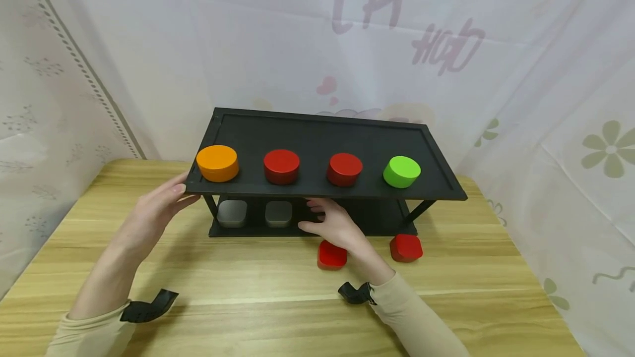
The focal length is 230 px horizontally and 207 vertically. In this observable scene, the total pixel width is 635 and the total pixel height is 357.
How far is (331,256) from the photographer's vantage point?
1.440ft

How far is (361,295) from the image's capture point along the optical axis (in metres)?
0.387

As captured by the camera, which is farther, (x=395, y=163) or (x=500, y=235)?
(x=500, y=235)

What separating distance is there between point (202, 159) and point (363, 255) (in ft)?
0.949

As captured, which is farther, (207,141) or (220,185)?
(207,141)

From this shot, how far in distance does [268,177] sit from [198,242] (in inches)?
9.42

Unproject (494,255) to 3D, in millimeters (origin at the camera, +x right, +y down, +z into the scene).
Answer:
(407, 203, 553)

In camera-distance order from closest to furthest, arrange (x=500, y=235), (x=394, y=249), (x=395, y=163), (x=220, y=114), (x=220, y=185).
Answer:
1. (x=220, y=185)
2. (x=395, y=163)
3. (x=220, y=114)
4. (x=394, y=249)
5. (x=500, y=235)

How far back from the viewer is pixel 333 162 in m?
0.361

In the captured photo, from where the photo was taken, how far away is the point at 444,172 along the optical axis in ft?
1.455

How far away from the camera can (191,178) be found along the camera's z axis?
34.0cm

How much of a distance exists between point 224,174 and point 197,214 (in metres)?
0.232

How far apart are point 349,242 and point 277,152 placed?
7.71 inches

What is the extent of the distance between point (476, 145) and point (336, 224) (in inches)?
19.33

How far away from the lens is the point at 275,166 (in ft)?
1.115

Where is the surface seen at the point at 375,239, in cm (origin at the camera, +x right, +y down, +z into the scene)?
(12.7, 16.7, 57.1)

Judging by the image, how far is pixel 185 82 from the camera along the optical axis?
1.392ft

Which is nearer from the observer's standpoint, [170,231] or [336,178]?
[336,178]

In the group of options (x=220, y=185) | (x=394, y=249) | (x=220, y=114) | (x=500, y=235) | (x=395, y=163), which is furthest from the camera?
(x=500, y=235)

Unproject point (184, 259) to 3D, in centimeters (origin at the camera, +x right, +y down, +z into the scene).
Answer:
(-26.2, 16.9, 43.5)

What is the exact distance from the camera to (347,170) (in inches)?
14.04

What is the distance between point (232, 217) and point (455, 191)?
432 mm

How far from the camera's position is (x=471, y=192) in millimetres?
697
